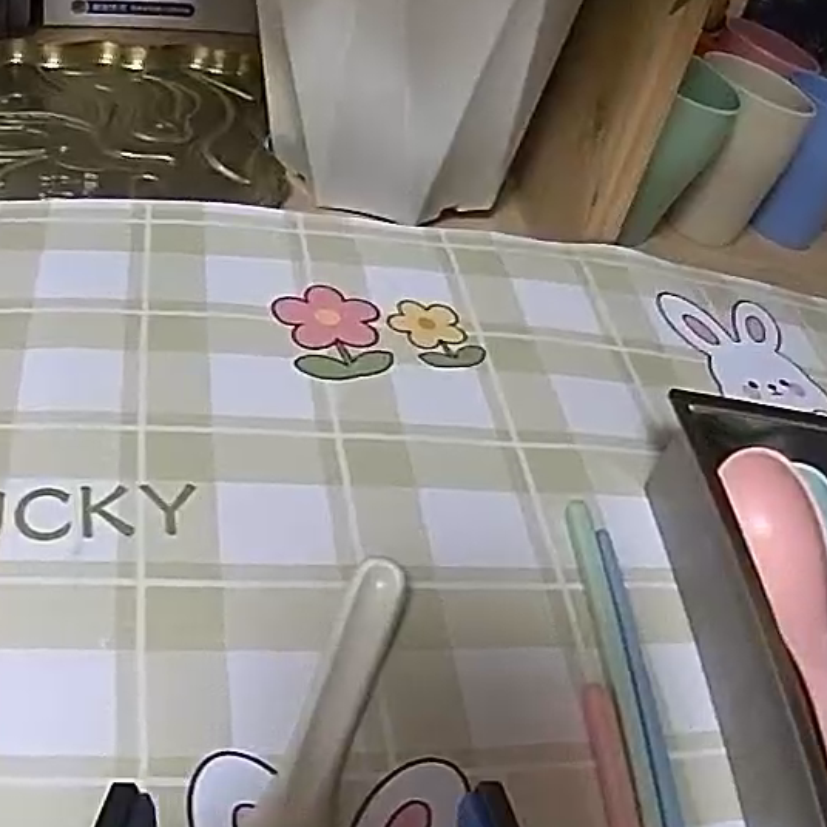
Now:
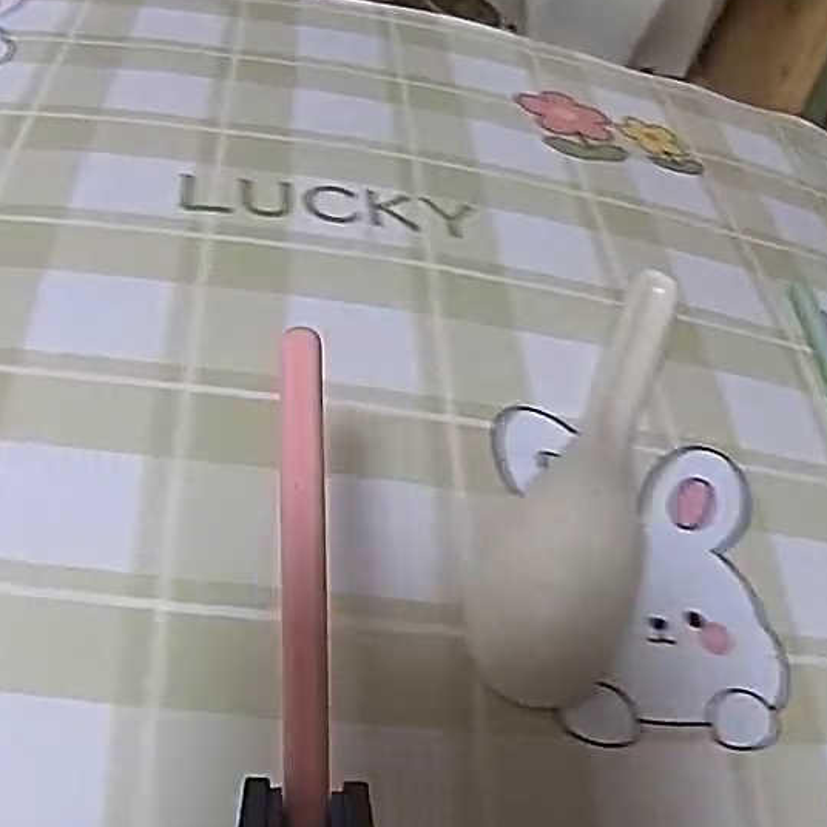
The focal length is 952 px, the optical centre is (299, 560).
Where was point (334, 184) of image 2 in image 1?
[49, 485]
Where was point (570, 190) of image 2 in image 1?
[315, 432]
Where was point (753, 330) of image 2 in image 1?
[512, 579]
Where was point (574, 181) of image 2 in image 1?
[322, 417]
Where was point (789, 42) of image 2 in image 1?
[598, 164]
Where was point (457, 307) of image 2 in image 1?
[163, 634]
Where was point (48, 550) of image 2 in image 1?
out of view
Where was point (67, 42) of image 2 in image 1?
out of view
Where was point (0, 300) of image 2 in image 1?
out of view
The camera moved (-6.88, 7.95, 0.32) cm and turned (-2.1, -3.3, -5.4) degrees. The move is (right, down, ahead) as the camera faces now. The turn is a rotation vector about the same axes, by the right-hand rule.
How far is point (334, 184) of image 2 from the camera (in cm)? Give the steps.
Same point in image 1: (49, 485)
Lens distortion: too large to triangulate
Depth by eye ≈ 28.7 cm
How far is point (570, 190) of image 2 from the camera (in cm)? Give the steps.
Same point in image 1: (315, 432)
Lens distortion: too large to triangulate
Depth by eye ≈ 31.3 cm
